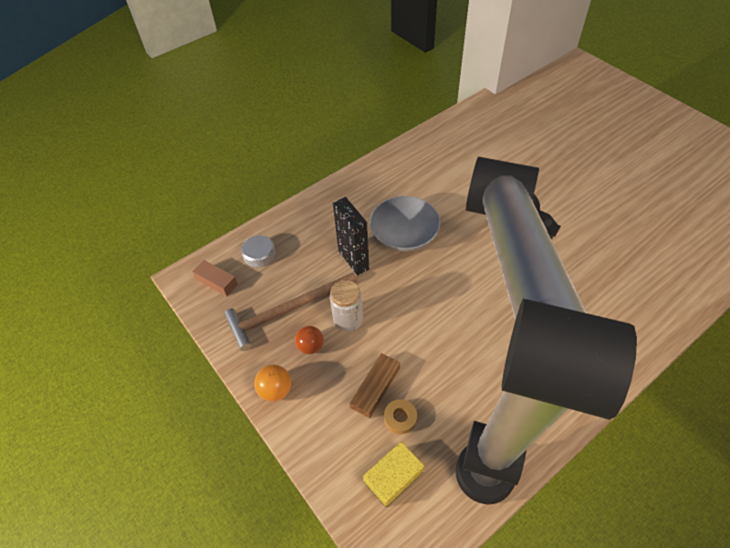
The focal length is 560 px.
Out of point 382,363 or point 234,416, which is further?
point 234,416

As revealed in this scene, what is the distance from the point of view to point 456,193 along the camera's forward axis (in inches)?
61.70

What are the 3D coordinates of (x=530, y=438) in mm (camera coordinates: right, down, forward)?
(207, 206, 696)

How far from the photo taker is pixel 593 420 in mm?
1166

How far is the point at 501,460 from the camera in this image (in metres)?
0.873

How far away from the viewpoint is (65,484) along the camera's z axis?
1856 millimetres

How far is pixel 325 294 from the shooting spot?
4.468 ft

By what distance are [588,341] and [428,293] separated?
2.948 ft

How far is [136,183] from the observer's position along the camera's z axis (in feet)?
8.849

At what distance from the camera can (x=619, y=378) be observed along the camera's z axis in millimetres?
460

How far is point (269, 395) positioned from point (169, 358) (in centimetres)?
109.9

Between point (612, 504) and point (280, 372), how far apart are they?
123.2cm

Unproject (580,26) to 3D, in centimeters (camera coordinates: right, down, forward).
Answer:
(73.3, -83.8, 189.4)

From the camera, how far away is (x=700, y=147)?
164.1cm

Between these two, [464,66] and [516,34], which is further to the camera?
[464,66]

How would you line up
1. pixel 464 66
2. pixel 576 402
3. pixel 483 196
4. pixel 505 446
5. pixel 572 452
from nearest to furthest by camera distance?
pixel 576 402
pixel 505 446
pixel 483 196
pixel 572 452
pixel 464 66

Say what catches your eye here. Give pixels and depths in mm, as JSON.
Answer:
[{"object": "block", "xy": [375, 385], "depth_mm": 1199}, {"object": "jar", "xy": [346, 305], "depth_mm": 1223}, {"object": "bowl", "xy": [404, 223], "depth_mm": 1502}]

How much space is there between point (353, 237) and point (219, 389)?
1.034 metres
